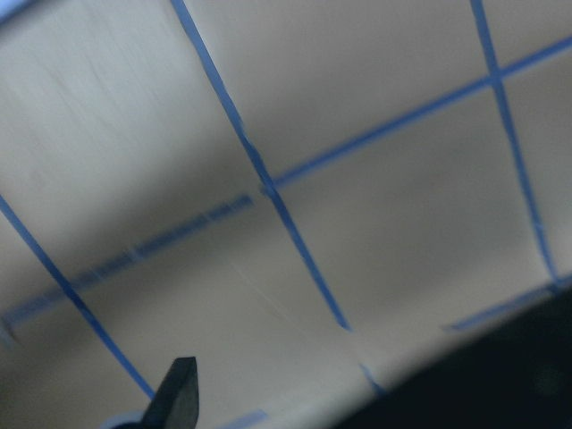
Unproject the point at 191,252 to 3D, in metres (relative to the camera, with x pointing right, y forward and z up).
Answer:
(-0.100, 0.430, -0.038)

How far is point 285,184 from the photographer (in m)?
0.412

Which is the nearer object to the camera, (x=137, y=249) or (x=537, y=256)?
(x=137, y=249)

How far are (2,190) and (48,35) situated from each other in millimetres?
153

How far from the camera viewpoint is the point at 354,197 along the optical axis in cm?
42.3

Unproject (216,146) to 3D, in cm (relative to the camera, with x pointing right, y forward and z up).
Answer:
(-6.8, 39.4, 6.7)

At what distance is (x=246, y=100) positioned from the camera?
1.251ft

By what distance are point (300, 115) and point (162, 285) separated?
0.748ft

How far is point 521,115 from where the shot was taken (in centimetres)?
40.7

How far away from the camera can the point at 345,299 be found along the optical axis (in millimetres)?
463

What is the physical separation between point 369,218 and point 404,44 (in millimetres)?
169

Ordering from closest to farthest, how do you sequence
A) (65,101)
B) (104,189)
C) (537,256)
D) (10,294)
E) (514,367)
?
(65,101) < (104,189) < (10,294) < (537,256) < (514,367)

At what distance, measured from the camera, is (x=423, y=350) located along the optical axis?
1.622 ft

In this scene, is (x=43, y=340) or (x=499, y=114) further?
(x=43, y=340)

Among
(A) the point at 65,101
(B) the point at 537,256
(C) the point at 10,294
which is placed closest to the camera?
(A) the point at 65,101

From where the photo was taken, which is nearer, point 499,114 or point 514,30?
point 514,30

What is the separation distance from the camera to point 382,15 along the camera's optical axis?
0.366 meters

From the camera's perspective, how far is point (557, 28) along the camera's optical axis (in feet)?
1.250

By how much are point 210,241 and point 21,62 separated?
230 mm

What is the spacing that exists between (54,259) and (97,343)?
0.107 metres

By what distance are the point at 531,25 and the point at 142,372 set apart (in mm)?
536

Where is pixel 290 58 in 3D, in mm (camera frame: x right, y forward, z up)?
(2, 372, 142)

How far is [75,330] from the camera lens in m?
0.450
